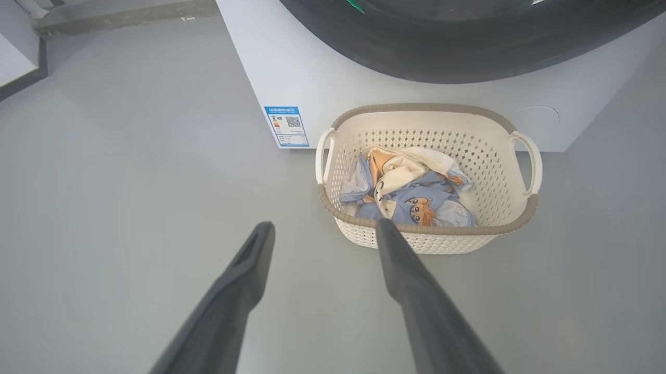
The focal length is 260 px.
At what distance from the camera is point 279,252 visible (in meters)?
0.439

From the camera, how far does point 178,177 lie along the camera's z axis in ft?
1.829

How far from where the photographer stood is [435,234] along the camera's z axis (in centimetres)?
29.9

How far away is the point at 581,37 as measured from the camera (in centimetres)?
25.5

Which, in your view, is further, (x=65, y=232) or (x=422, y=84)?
(x=65, y=232)

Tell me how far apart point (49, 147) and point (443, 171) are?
3.307ft

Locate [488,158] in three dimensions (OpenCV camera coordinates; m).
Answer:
(0.246, -0.039, 0.403)

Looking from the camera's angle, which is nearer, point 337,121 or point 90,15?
point 337,121

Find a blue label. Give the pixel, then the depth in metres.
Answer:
[286,125], 0.489 metres

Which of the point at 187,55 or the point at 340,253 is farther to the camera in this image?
the point at 187,55

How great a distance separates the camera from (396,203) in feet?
1.318

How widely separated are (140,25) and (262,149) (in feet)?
3.183

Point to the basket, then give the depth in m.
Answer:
(427, 109), 0.408 m

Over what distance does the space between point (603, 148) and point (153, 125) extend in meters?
1.025

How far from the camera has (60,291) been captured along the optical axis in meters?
0.437

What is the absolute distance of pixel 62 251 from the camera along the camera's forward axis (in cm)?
48.5

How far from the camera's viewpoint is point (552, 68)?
0.331 m

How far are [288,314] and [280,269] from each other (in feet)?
0.230

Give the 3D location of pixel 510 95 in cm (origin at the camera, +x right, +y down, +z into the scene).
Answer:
(26.6, -13.0, 37.6)
